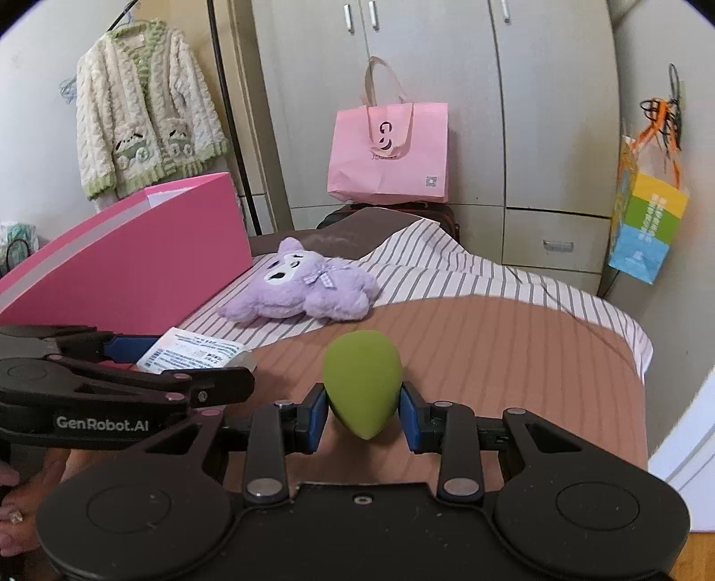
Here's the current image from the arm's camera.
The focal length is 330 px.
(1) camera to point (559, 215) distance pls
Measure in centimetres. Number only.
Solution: 79.9
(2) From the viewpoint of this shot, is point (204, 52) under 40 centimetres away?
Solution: No
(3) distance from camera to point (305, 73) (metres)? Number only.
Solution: 0.776
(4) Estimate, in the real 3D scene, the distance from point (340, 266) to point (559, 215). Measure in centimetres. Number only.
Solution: 83.3
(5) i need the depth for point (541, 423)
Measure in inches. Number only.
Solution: 3.0
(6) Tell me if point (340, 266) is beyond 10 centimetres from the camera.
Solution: Yes
